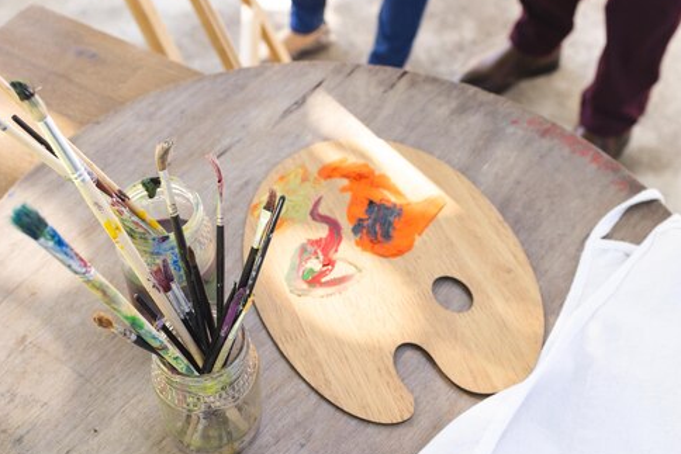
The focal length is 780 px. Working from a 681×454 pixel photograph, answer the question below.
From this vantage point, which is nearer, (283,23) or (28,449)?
(28,449)

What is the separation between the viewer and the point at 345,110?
1087mm

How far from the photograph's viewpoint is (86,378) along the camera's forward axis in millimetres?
823

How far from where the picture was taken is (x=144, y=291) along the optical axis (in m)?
0.78

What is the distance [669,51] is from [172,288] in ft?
6.55

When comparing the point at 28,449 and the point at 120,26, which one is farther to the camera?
the point at 120,26

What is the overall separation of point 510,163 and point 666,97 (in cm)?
130

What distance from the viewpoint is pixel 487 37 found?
88.9 inches

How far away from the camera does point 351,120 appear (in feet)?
3.53

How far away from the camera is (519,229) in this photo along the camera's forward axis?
972 millimetres

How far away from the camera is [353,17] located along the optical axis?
2.30 metres

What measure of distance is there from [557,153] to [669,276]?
0.24m

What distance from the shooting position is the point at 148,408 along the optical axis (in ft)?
2.63

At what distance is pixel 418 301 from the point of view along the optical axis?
898 millimetres

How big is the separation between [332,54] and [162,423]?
5.14ft

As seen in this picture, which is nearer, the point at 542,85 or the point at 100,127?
the point at 100,127

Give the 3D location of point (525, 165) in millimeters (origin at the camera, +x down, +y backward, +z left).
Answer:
(-81, -1034, -242)

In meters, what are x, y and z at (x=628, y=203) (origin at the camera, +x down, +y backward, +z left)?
(-0.03, -0.98, -0.36)

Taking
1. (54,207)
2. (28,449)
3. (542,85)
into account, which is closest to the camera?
(28,449)

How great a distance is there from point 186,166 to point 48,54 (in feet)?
1.73

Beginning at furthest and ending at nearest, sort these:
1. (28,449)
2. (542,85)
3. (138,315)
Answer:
(542,85), (28,449), (138,315)

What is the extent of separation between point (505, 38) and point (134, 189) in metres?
1.68

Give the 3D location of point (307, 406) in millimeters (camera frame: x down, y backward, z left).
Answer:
(190, -817, 35)
